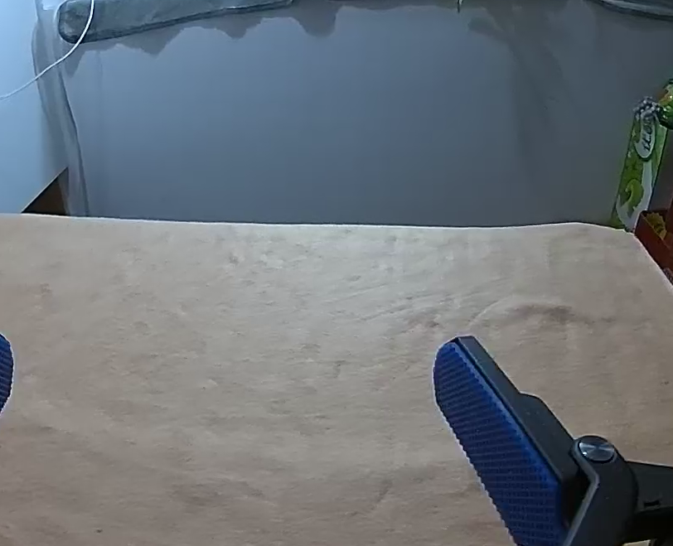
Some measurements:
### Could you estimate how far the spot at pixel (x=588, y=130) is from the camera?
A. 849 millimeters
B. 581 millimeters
A. 849 millimeters

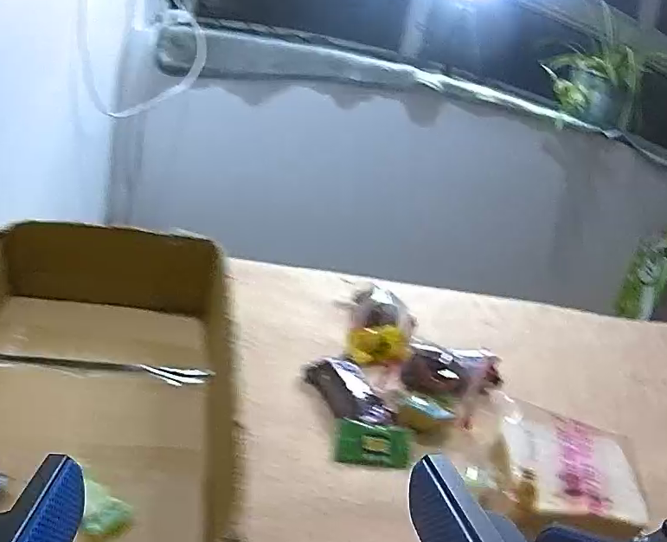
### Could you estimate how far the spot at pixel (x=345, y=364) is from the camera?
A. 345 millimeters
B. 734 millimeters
A. 345 millimeters

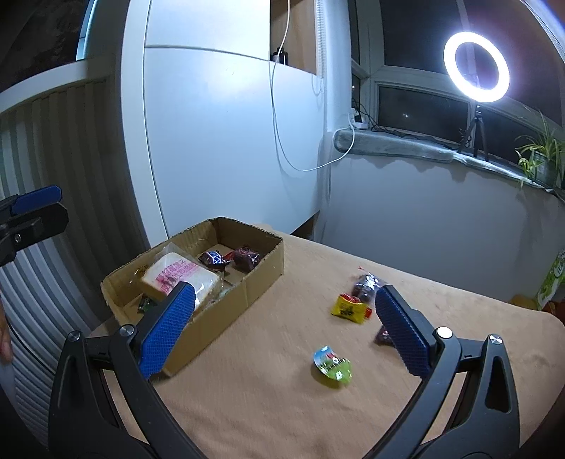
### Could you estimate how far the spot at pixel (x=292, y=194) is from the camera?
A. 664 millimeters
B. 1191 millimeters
A. 664 millimeters

